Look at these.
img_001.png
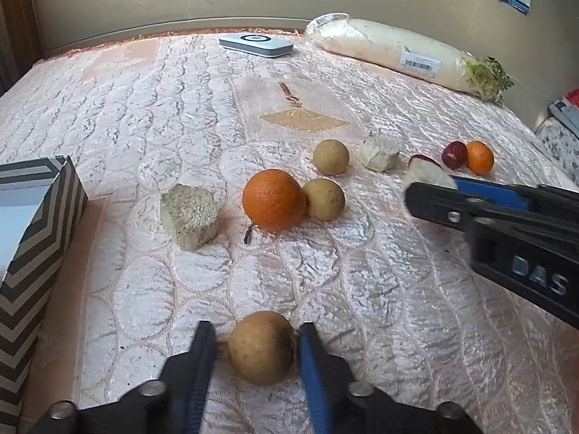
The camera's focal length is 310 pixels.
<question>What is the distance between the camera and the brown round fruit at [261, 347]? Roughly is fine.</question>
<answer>approximately 0.11 m</answer>
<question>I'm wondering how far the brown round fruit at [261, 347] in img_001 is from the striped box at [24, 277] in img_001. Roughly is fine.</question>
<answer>approximately 0.11 m</answer>
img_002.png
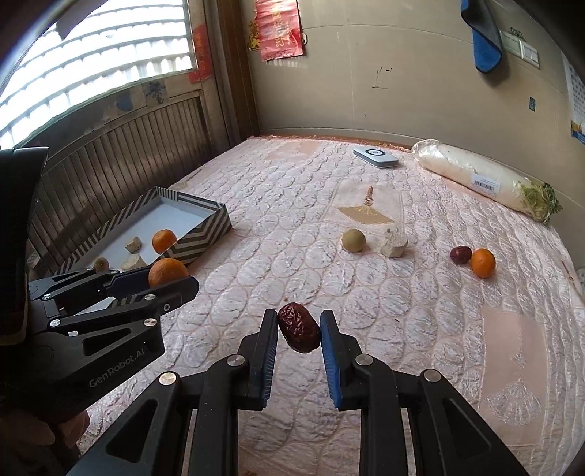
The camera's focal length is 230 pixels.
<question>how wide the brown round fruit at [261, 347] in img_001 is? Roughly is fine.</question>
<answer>approximately 0.03 m</answer>
